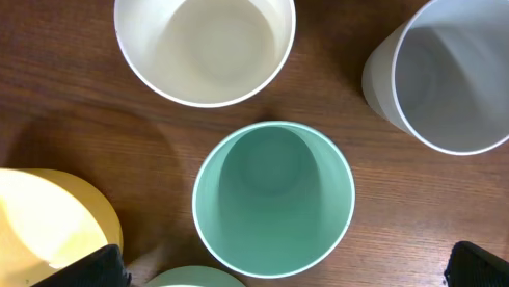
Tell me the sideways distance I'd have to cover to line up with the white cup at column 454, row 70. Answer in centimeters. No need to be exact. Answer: 11 right
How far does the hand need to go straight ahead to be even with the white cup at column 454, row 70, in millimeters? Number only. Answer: 149
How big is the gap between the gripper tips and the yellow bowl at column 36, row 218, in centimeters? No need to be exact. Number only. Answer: 23
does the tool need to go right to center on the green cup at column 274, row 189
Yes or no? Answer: no
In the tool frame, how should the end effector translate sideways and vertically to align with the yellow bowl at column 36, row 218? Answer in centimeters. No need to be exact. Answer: 18 left, 8 down
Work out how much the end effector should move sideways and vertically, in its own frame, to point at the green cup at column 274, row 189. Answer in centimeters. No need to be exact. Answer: 1 left, 7 down
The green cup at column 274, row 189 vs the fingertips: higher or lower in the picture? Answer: higher
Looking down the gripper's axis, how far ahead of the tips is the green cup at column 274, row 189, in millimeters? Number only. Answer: 132
